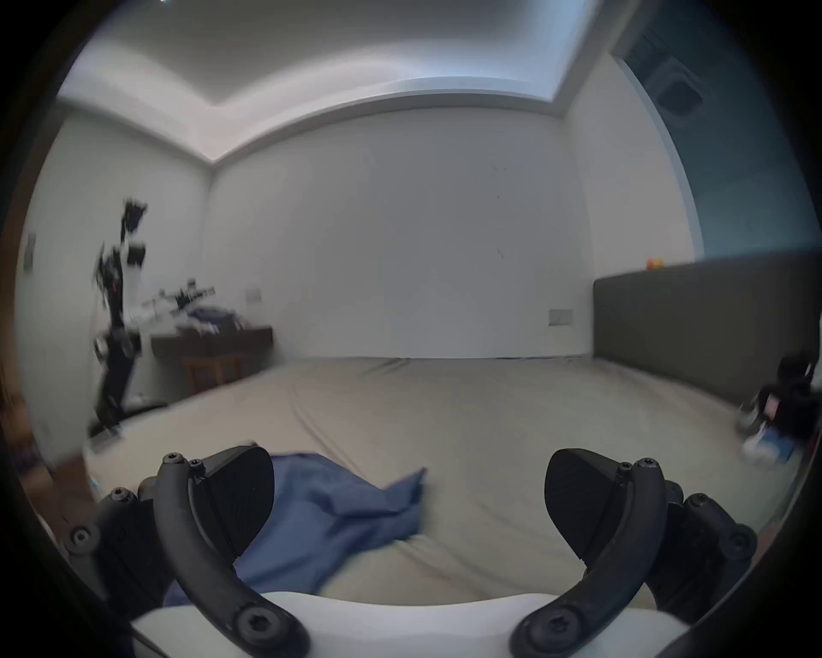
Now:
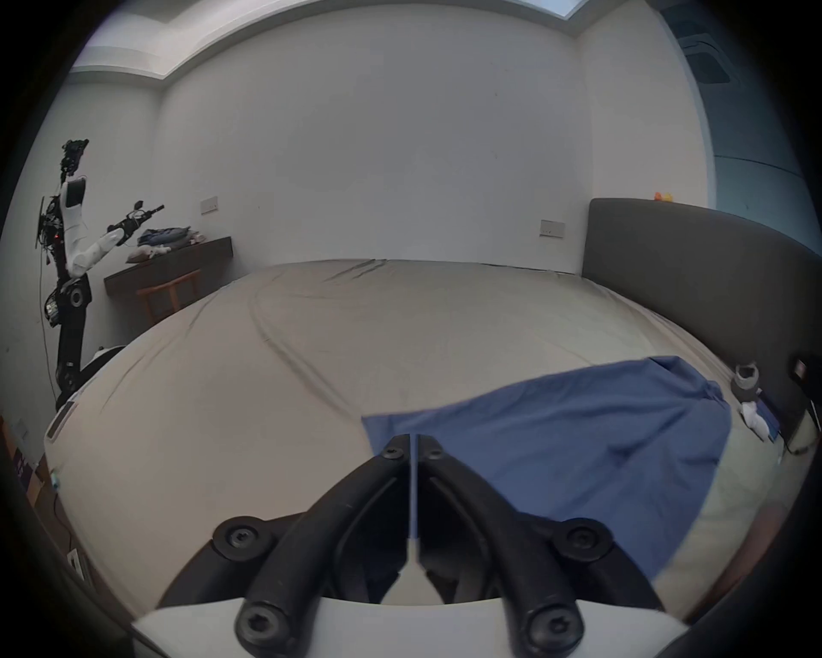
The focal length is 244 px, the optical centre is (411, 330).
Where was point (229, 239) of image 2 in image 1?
[270, 329]
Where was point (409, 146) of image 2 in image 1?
[426, 255]
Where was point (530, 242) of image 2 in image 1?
[540, 333]
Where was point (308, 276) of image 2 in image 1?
[340, 371]
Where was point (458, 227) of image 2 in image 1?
[472, 326]
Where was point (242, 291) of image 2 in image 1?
[282, 379]
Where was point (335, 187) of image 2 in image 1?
[364, 293]
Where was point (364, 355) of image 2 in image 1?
[378, 441]
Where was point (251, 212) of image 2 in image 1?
[292, 307]
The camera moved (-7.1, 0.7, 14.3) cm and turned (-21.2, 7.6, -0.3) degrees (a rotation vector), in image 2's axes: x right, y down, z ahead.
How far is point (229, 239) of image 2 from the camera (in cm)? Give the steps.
Same point in image 1: (270, 329)
Lens distortion: too large to triangulate
Depth by eye ≈ 121.7 cm
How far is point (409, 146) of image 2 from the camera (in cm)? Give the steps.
Same point in image 1: (426, 255)
Lens distortion: too large to triangulate
Depth by eye ≈ 103.9 cm
